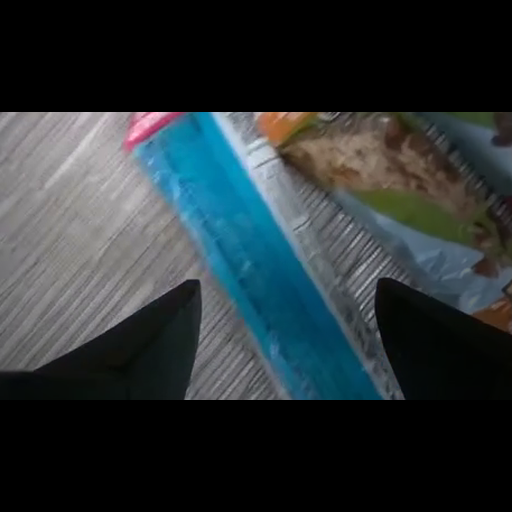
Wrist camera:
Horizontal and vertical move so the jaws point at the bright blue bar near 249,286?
Shift it 12mm left and 7mm up.
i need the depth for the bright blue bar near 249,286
Its depth is about 99mm.
